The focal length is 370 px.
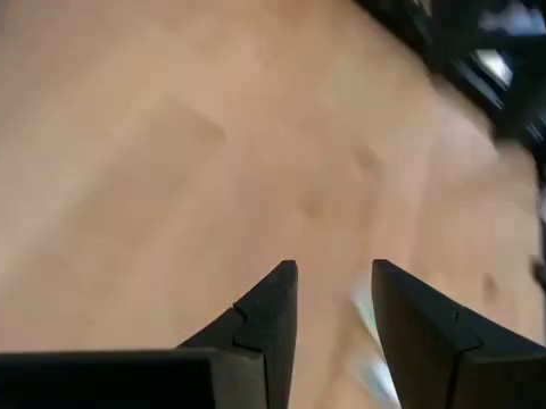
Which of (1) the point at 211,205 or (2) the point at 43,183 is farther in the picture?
(1) the point at 211,205

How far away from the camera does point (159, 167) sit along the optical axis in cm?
24.6

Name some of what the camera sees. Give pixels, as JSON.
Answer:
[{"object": "loose toothbrushes", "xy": [367, 307]}]

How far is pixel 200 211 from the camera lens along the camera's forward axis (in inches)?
9.70

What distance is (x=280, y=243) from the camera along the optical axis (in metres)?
0.263

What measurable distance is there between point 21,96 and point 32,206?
0.232 ft

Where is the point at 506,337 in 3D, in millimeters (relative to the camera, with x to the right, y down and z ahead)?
(40, 23, 59)

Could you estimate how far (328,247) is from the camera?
0.280 m

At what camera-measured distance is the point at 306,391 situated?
0.749 ft

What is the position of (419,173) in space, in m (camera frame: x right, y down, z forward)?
(0.150, -0.032, 0.366)

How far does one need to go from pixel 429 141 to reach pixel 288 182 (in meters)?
0.202

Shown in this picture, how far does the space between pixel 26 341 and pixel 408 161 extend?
0.333 metres

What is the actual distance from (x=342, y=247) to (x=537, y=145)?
0.399 metres

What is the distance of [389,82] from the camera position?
0.406 meters

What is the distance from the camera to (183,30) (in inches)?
11.89

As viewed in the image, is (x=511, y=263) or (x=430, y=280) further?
(x=511, y=263)

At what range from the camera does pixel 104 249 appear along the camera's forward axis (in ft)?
0.696

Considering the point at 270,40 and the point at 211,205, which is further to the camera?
the point at 270,40
